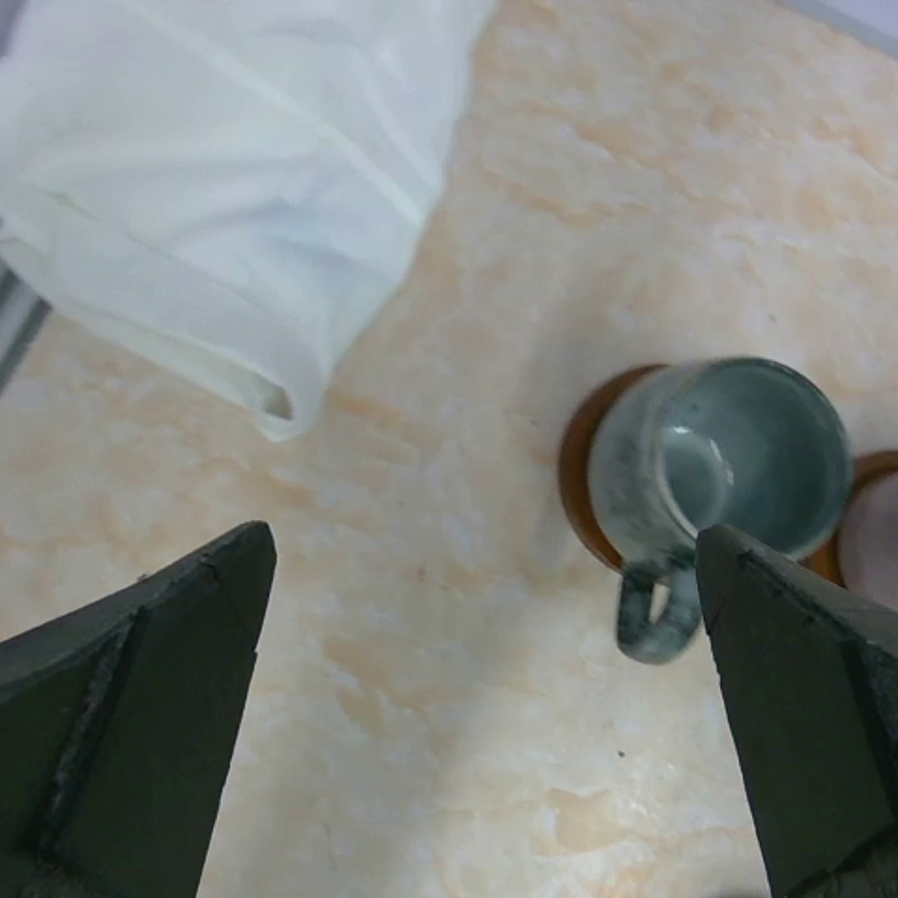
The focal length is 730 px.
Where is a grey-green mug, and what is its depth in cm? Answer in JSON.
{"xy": [730, 440], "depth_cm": 34.5}
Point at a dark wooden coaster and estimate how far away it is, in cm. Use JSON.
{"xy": [580, 429], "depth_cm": 35.5}
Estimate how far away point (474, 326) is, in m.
0.367
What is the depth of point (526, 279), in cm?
37.5
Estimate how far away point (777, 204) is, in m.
0.401
